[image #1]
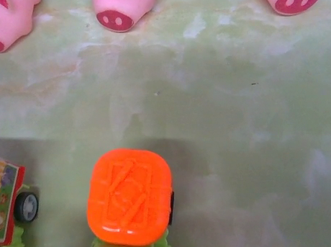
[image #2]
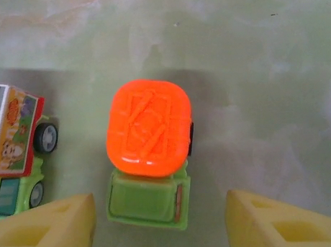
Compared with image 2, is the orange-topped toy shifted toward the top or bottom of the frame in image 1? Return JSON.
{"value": "bottom"}
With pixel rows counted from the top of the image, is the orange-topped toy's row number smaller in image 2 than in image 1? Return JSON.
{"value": "yes"}
